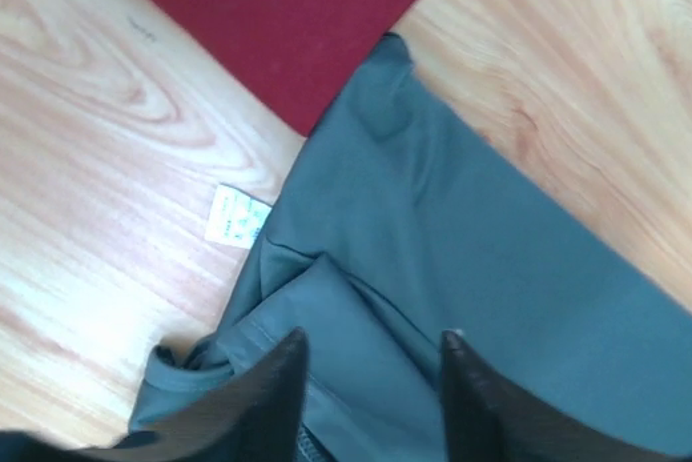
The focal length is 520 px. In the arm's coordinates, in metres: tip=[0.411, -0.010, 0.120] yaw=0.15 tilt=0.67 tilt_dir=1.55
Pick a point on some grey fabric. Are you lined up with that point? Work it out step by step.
Grey fabric: pixel (403, 233)
Going straight down, the gripper lands at: (346, 278)
Error right in the image ≈ 0.025 m
Error up in the image ≈ 0.022 m
Image right, in the arm's axes = (cos(yaw), sin(yaw)) = (cos(0.15), sin(0.15)) = (0.989, 0.149)
Image up, in the arm's axes = (-sin(yaw), cos(yaw)) = (-0.149, 0.989)
Move = error right × image right + error up × image up = 0.025 × (0.989, 0.149) + 0.022 × (-0.149, 0.989) = (0.021, 0.025) m
New position = tip + move = (0.411, -0.010) + (0.021, 0.025) = (0.432, 0.015) m
Distance to move = √(0.021² + 0.025²) = 0.033 m
Lined up (within 0.02 m)? 0.033 ≥ 0.02, so no
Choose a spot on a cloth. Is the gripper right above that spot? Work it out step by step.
Cloth: pixel (292, 23)
Going straight down, the gripper lands at: (346, 278)
Error right in the image ≈ -0.023 m
Error up in the image ≈ 0.104 m
Image right, in the arm's axes = (cos(yaw), sin(yaw)) = (cos(0.15), sin(0.15)) = (0.989, 0.149)
Image up, in the arm's axes = (-sin(yaw), cos(yaw)) = (-0.149, 0.989)
Move = error right × image right + error up × image up = -0.023 × (0.989, 0.149) + 0.104 × (-0.149, 0.989) = (-0.038, 0.099) m
New position = tip + move = (0.411, -0.010) + (-0.038, 0.099) = (0.373, 0.089) m
Distance to move = √((-0.038)² + 0.099²) = 0.106 m
Lined up (within 0.02 m)? 0.106 ≥ 0.02, so no
